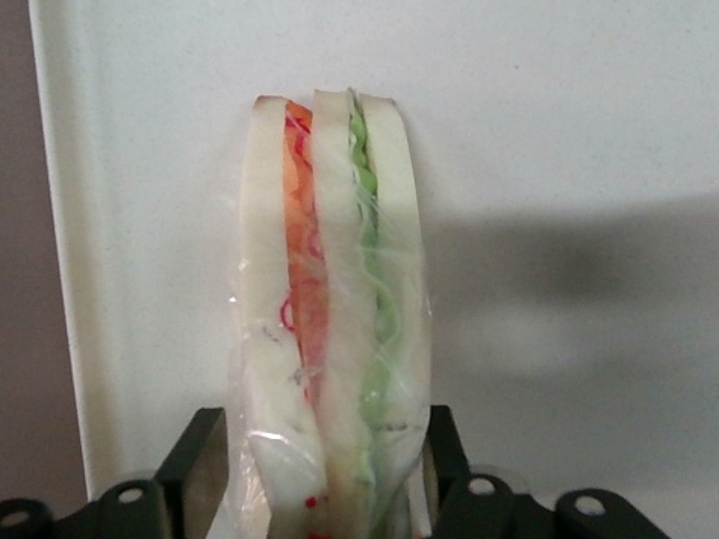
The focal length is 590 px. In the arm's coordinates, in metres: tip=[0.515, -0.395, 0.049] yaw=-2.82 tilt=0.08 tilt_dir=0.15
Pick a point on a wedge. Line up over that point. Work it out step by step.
Wedge: pixel (333, 345)
Where the gripper would land: (318, 405)
Error right in the image ≈ 0.008 m
Error up in the image ≈ 0.027 m
Image right, in the arm's axes = (cos(yaw), sin(yaw)) = (cos(-2.82), sin(-2.82)) = (-0.949, -0.316)
Image up, in the arm's axes = (-sin(yaw), cos(yaw)) = (0.316, -0.949)
Move = error right × image right + error up × image up = 0.008 × (-0.949, -0.316) + 0.027 × (0.316, -0.949) = (0.001, -0.028) m
Goal = tip + move = (0.515, -0.395) + (0.001, -0.028) = (0.516, -0.423) m
Length of the move = √(0.001² + (-0.028)²) = 0.028 m
Lined up before the move (within 0.02 m)? 0.028 ≥ 0.02, so no
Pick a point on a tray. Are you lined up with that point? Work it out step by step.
Tray: pixel (600, 43)
Where the gripper would land: (318, 405)
Error right in the image ≈ 0.086 m
Error up in the image ≈ 0.102 m
Image right, in the arm's axes = (cos(yaw), sin(yaw)) = (cos(-2.82), sin(-2.82)) = (-0.949, -0.316)
Image up, in the arm's axes = (-sin(yaw), cos(yaw)) = (0.316, -0.949)
Move = error right × image right + error up × image up = 0.086 × (-0.949, -0.316) + 0.102 × (0.316, -0.949) = (-0.049, -0.124) m
Goal = tip + move = (0.515, -0.395) + (-0.049, -0.124) = (0.466, -0.519) m
Length of the move = √((-0.049)² + (-0.124)²) = 0.133 m
Lined up (within 0.02 m)? 0.133 ≥ 0.02, so no
